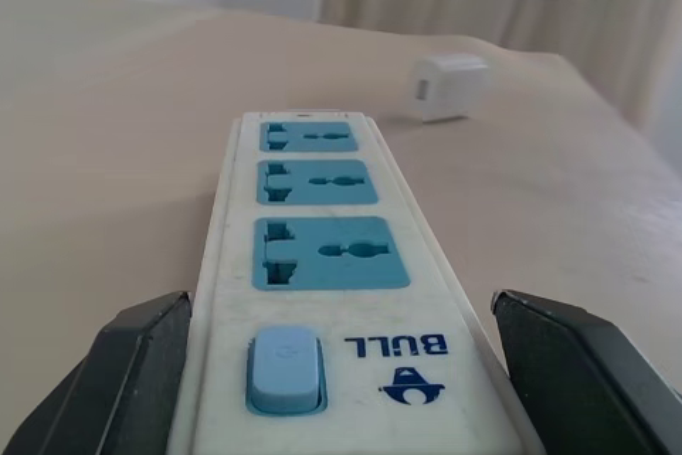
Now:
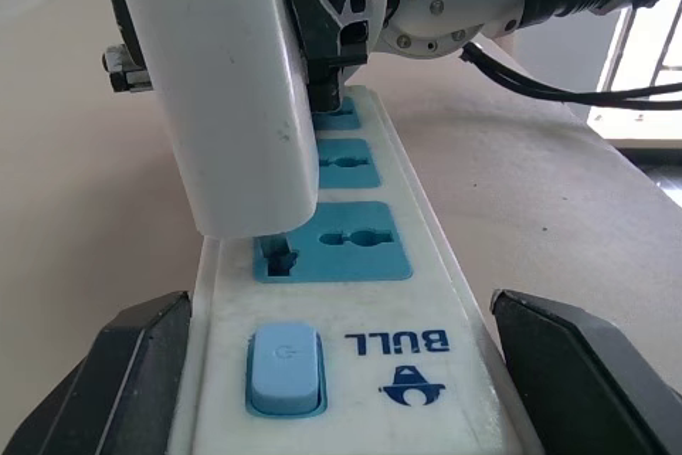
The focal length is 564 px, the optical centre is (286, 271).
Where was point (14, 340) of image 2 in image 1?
[176, 285]
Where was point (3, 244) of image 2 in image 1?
[169, 210]
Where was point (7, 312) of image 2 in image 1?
[171, 263]
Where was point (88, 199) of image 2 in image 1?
hidden
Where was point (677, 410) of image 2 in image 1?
on the gripper
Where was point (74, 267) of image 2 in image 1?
hidden
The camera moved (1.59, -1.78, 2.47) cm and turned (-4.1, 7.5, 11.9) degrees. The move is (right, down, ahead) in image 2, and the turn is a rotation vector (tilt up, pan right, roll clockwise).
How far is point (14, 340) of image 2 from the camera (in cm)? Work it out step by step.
Same point in image 1: (176, 285)
Lens distortion: small
Corrected for the turn = (176, 285) rotated by (4.1, -7.5, -11.9) degrees = (99, 276)
Disparity in x = 99 − 14 = 85 px
Pixels from centre = 99 − 286 = -187 px
Depth = (focal length × move right − pixels from centre × move ahead) ÷ disparity = (564 × 1.59 − (-187) × 2.47) ÷ 85 = (896.76 − (-461.89)) ÷ 85 = 1358.65 ÷ 85 = 16.0 cm
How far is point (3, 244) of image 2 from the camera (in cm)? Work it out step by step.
Same point in image 1: (169, 210)
Lens distortion: small
Corrected for the turn = (169, 210) rotated by (4.1, -7.5, -11.9) degrees = (73, 201)
Disparity in x = 73 − 3 = 70 px
Pixels from centre = 73 − 286 = -213 px
Depth = (focal length × move right − pixels from centre × move ahead) ÷ disparity = (564 × 1.59 − (-213) × 2.47) ÷ 70 = (896.76 − (-526.11)) ÷ 70 = 1422.87 ÷ 70 = 20.3 cm
